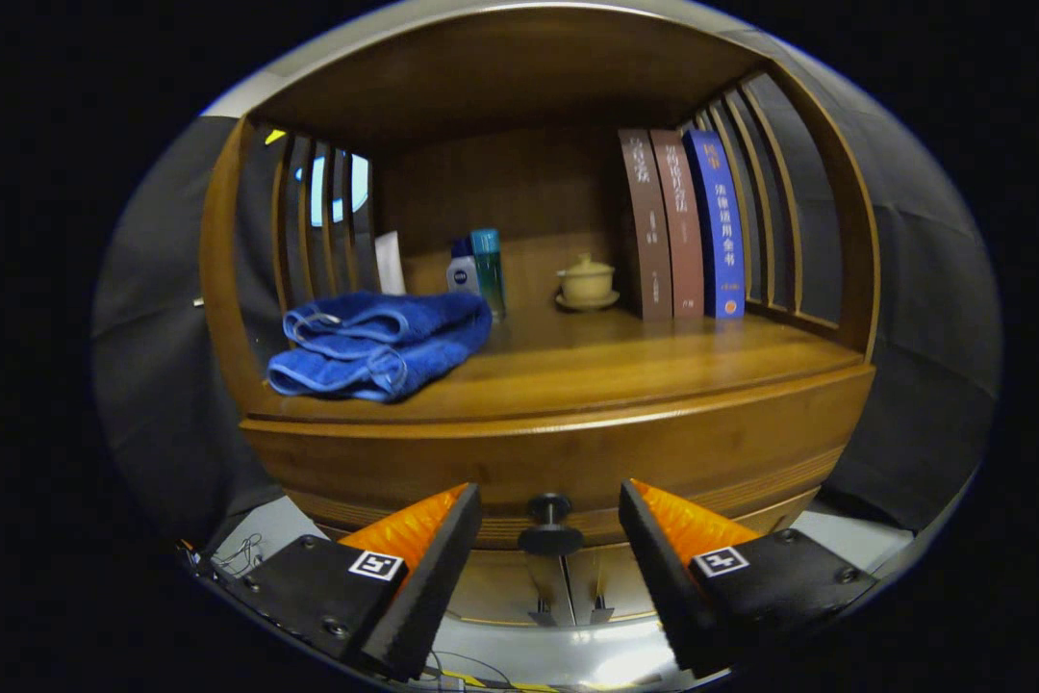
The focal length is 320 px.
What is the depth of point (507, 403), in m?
0.180
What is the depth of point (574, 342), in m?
0.287
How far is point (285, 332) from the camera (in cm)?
22.2
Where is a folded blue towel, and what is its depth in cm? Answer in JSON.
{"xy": [380, 345], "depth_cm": 21.1}
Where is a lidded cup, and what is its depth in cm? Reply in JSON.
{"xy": [587, 281], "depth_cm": 39.3}
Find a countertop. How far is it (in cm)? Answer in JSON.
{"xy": [620, 370], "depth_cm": 21.0}
